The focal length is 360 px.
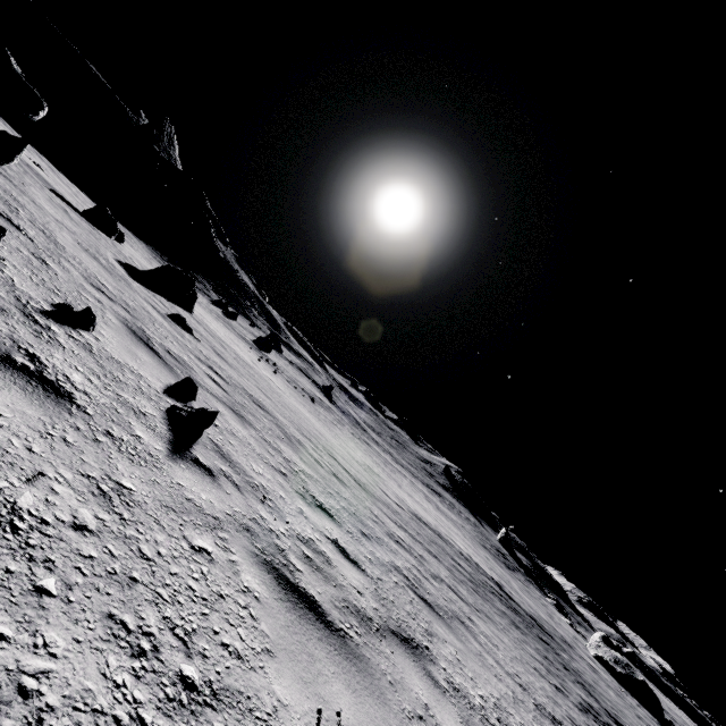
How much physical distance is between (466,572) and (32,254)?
1672 centimetres

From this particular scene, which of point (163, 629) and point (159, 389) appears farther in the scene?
point (159, 389)

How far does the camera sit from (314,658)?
218cm

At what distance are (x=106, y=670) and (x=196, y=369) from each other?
5882 mm

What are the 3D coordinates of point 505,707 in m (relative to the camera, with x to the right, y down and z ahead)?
(1.80, 4.35, 4.59)

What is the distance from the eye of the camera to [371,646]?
9.68 ft

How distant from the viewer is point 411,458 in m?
79.2

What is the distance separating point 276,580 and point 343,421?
31.0 meters

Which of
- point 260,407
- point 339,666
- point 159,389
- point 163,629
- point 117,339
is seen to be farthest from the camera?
point 260,407

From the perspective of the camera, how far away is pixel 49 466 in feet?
5.69

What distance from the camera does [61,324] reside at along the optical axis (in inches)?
128

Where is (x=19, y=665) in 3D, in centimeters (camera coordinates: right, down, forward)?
(-95, 84, 101)

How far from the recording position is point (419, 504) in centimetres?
2384

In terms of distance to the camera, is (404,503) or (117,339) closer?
(117,339)

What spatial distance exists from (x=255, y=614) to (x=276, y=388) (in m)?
14.9

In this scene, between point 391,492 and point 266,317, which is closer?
point 391,492

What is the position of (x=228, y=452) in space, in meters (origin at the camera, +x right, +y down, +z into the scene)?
(-1.52, 1.01, 4.10)

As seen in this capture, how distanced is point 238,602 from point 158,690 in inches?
31.6

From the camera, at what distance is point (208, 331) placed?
1427 cm

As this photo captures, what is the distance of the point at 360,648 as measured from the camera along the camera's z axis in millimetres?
2758

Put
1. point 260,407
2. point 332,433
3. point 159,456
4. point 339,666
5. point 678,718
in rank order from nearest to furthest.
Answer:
point 339,666 < point 159,456 < point 260,407 < point 332,433 < point 678,718

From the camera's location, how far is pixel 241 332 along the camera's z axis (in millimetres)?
31375

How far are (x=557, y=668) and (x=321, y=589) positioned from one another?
14617 mm
